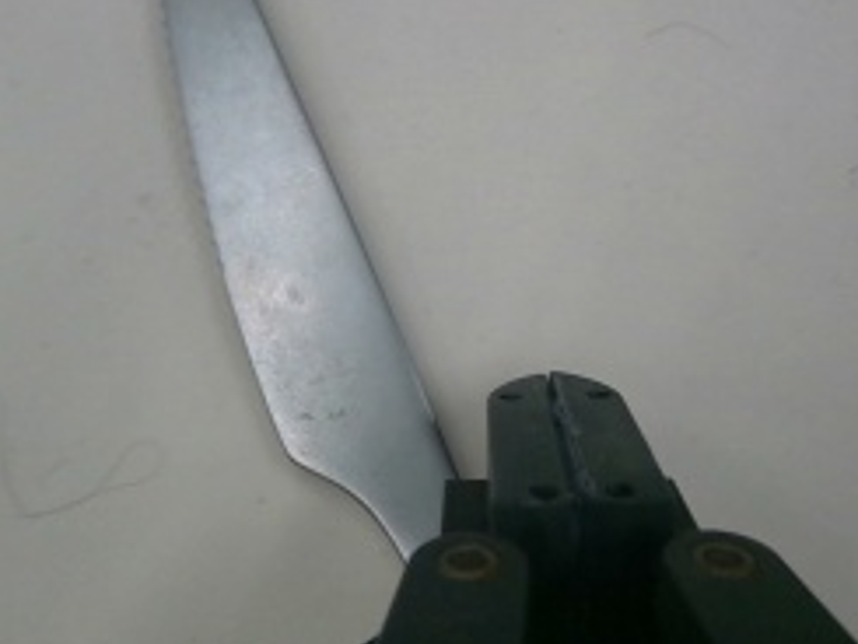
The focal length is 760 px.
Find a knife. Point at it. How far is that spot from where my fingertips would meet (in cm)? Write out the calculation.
Where the fingertips would meet: pixel (551, 435), depth ≈ 11.4 cm
Knife: pixel (323, 341), depth ≈ 11.2 cm
Ahead = object depth - fingertip depth = 11.2 - 11.4 = -0.2 cm
Right of the fingertips ≈ -3.4 cm
Down from the fingertips ≈ -1.4 cm
Total distance = √(ahead² + right² + down²) = √((-0.2)² + (-3.4)² + (-1.4)²) = 3.7 cm
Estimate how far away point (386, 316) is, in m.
0.11
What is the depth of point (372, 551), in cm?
10.9
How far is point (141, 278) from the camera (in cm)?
11.1
